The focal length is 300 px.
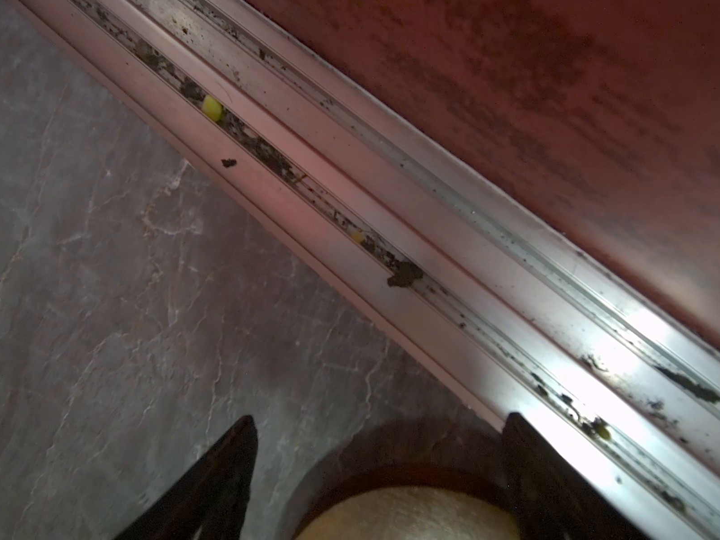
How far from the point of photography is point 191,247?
12.2cm

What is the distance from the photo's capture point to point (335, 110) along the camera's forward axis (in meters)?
0.152

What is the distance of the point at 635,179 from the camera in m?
0.076

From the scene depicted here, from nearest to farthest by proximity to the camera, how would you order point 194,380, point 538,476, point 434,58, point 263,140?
point 538,476 → point 434,58 → point 194,380 → point 263,140

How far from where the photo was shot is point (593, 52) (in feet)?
0.188

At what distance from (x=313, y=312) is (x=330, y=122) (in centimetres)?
9.4

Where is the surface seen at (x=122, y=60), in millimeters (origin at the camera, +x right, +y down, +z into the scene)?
(-115, -95, 150)

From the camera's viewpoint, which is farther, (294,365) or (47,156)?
(47,156)

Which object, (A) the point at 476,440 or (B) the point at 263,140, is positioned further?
(B) the point at 263,140

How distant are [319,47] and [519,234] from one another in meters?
0.129

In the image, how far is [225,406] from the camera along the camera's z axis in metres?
0.118

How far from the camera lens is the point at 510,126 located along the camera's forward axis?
96 mm

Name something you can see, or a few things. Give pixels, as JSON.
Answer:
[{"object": "aluminium rail", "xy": [461, 280]}]

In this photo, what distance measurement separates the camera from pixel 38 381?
0.136 meters

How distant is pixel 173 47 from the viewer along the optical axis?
15.5 cm

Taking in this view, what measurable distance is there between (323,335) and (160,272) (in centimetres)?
7.1

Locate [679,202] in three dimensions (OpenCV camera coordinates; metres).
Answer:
(0.081, -0.016, 0.072)

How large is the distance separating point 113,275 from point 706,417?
24.7 centimetres
